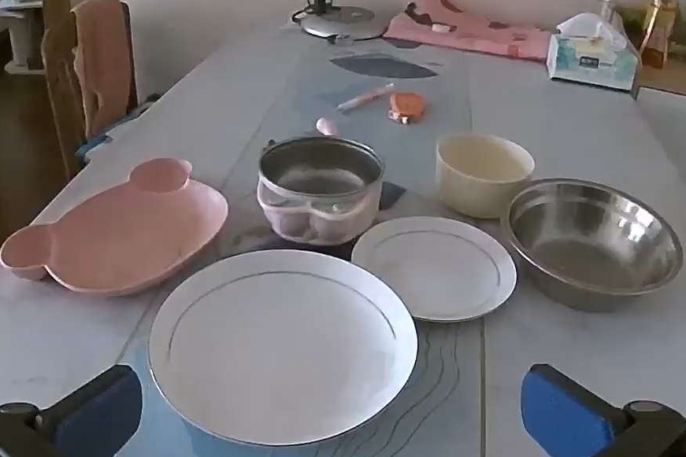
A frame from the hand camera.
Q: Which way must the tissue box at <591, 60> move to reach the steel liner, left or right?
[a] left [b] right
A: [a] left
Q: does moving the steel liner to the tissue box at <591, 60> mean bringing it closer to the camera or farther from the camera?
[a] farther [b] closer
A: [a] farther
Q: Getting the large steel bowl at <595, 245> to the pink bear-shaped plate at <117, 233> means moving it which way on screen, right or left?
[a] right [b] left
A: [b] left
Q: I'm trying to figure out the layout here. Is the large white plate at <281, 347> on the left or the right of the large steel bowl at <595, 245> in the photo?
[a] left [b] right
A: [a] left
Q: From the viewpoint of the camera, is the tissue box at <591, 60> to the right or left of the smaller white plate at <433, 268>?
[a] left [b] right
A: [b] right
Q: For reaching the smaller white plate at <433, 268>, does the steel liner go up or down in the picture?
[a] up [b] down
A: [b] down
